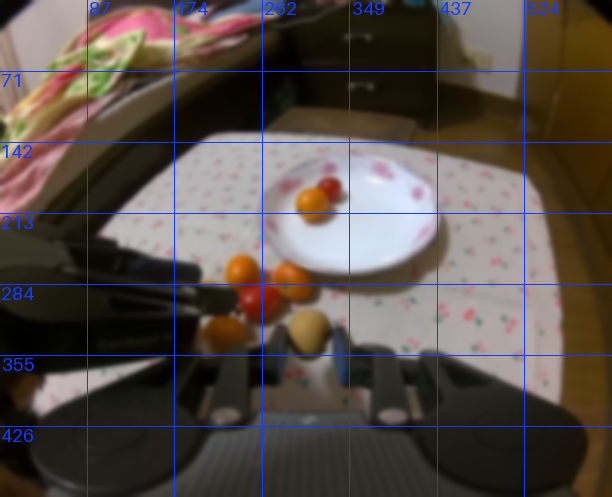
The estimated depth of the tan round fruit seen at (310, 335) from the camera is fourteen centimetres.
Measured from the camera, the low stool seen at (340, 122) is forty-nine centimetres away.
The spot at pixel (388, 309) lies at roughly twenty-three centimetres from the camera.
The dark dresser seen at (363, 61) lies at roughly eighty-one centimetres from the camera.
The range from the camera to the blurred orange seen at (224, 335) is twenty-one centimetres.
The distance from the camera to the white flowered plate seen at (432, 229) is twenty-four centimetres.
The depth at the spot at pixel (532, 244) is twenty-five centimetres.
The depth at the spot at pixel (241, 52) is sixty-four centimetres.
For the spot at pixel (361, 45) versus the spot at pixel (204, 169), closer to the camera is the spot at pixel (204, 169).
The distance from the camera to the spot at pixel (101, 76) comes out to thirty-five centimetres.
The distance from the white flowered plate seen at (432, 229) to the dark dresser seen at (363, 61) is ninety-one centimetres.
